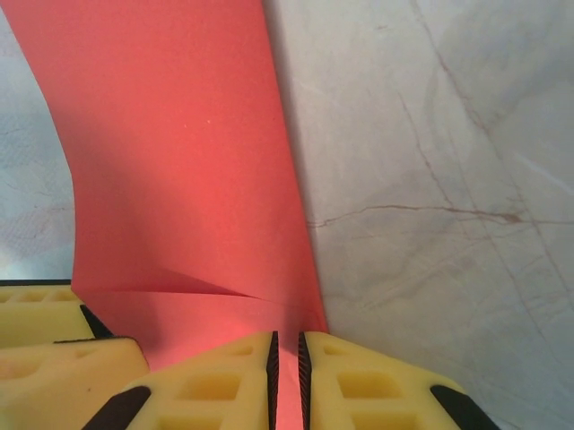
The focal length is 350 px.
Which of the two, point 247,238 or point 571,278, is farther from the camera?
point 247,238

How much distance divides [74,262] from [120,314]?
35 mm

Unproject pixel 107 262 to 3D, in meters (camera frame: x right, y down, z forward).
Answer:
(-0.066, 0.017, 0.131)

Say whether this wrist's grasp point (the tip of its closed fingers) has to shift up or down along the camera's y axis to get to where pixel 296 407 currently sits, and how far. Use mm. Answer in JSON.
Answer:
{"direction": "down", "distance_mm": 21}

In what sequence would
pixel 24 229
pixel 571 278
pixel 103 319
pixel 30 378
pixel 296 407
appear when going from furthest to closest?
pixel 24 229 → pixel 103 319 → pixel 296 407 → pixel 30 378 → pixel 571 278

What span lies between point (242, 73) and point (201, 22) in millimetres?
15

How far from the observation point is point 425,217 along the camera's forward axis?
0.222 feet

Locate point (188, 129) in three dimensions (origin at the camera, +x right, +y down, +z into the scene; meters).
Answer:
(-0.024, -0.022, 0.090)

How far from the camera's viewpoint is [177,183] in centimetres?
9.8

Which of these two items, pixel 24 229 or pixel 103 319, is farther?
pixel 24 229

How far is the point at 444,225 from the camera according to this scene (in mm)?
66

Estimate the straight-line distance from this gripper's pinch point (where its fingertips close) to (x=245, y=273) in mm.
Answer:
23

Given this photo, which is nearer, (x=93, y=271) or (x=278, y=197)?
(x=278, y=197)

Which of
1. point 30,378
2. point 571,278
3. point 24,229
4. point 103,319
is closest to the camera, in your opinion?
point 571,278

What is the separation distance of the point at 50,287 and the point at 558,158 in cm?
15.7

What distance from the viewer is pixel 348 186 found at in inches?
2.91

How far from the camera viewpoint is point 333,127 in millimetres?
71

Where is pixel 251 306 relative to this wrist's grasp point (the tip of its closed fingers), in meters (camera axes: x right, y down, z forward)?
(-0.010, -0.010, 0.005)

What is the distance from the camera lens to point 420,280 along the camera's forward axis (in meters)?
0.072

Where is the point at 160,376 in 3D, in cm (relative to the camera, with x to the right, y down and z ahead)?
(-2.3, 3.0, 6.6)

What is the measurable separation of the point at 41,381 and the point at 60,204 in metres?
0.078

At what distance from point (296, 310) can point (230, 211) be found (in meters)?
0.031

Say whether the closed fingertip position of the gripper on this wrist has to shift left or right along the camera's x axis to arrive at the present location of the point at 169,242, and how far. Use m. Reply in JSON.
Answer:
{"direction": "left", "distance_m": 0.036}

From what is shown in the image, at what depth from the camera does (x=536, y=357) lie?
66mm

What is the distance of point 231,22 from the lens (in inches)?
2.93

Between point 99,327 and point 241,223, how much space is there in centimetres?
7.4

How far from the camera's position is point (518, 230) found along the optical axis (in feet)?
0.198
